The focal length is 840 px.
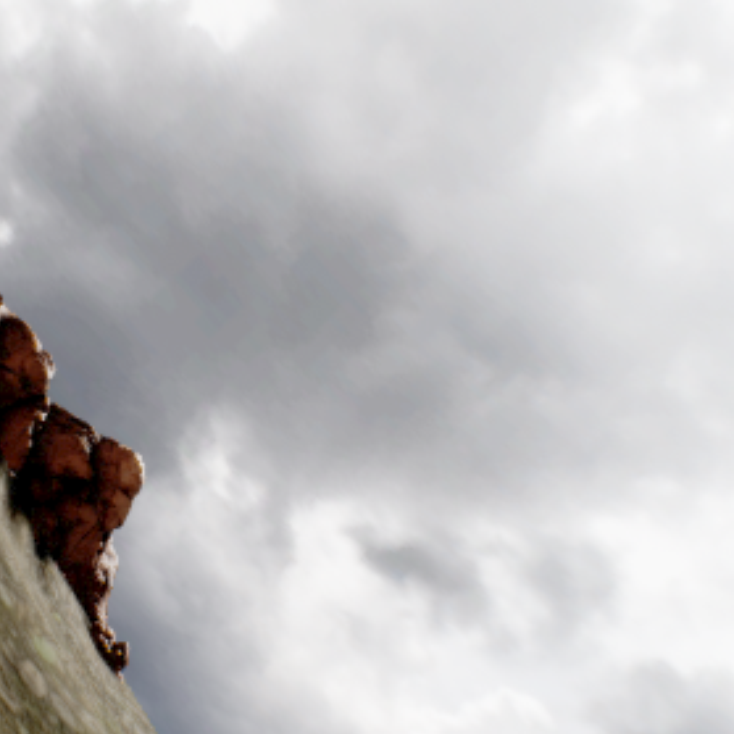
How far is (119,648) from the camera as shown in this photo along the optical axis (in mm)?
42900

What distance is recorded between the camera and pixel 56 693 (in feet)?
76.7

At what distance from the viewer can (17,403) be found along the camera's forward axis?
120 ft

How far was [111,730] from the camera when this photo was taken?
3248 centimetres

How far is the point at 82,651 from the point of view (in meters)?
36.7

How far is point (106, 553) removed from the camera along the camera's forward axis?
4735 centimetres

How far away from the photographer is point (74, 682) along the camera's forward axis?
26172 mm
